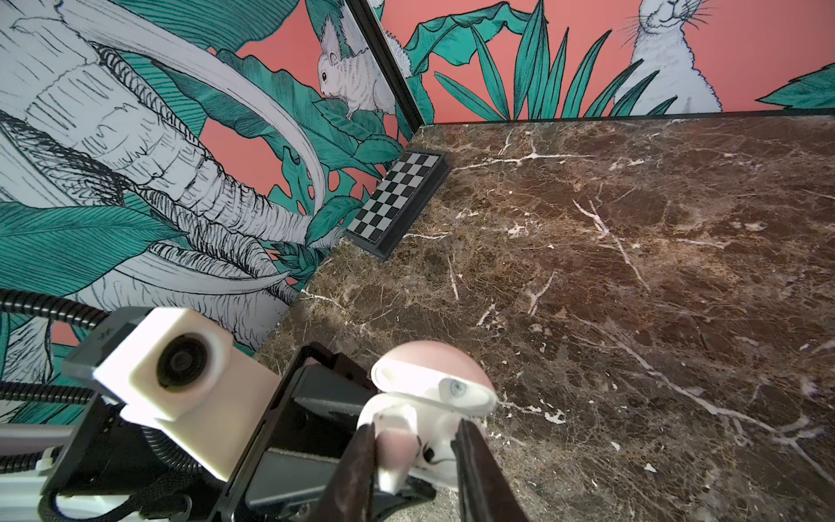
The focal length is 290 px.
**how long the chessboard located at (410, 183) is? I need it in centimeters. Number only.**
25.0

